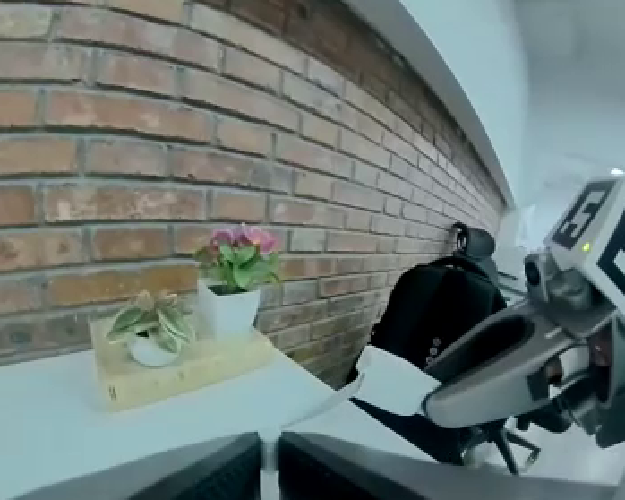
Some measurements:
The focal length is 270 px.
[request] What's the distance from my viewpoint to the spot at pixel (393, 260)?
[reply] 93.2 cm
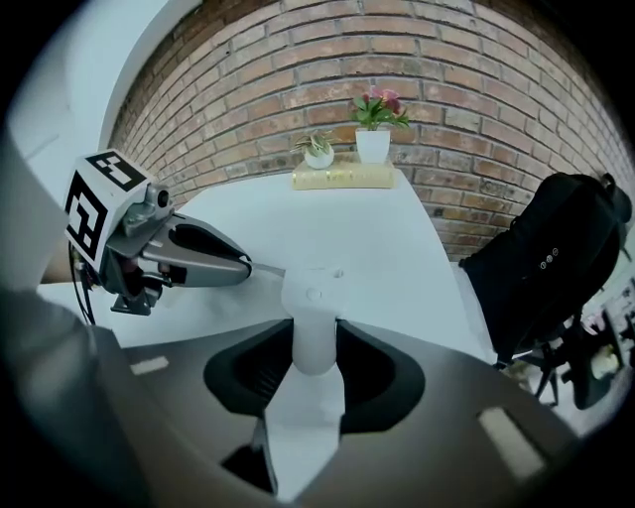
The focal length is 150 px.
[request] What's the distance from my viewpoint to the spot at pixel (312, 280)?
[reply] 11.9 cm
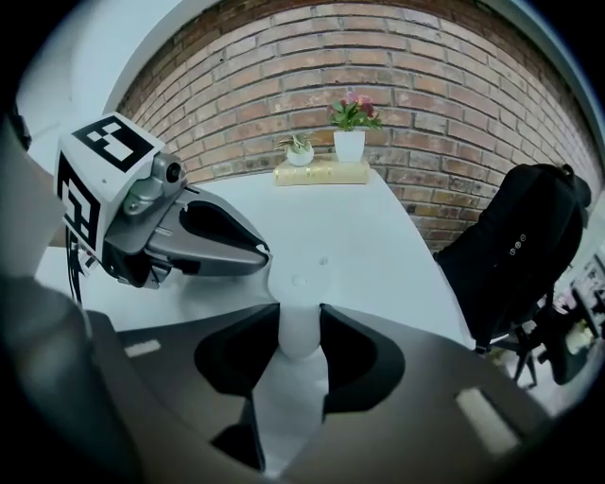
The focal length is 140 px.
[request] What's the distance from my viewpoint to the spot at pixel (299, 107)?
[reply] 33.2 cm
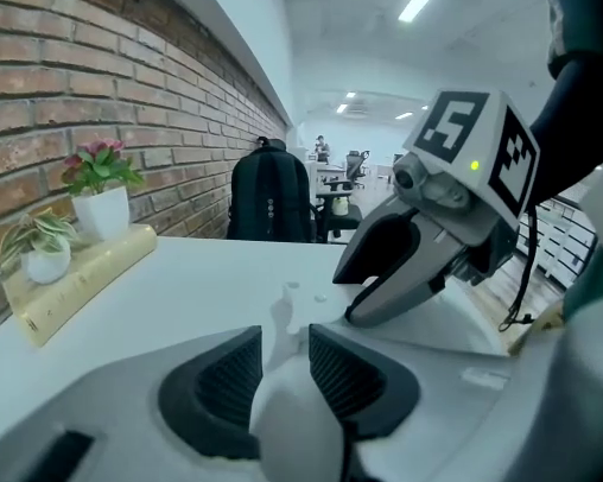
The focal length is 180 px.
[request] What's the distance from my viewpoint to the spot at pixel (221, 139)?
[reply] 71.4 cm
